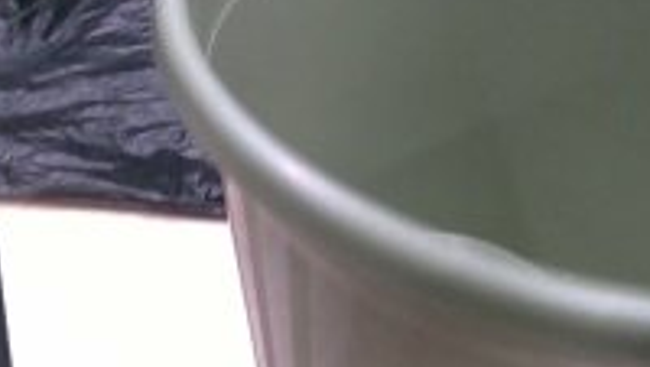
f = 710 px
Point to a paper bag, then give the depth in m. Not in this picture
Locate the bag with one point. x=37, y=92
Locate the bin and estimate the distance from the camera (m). x=573, y=147, 0.300 m
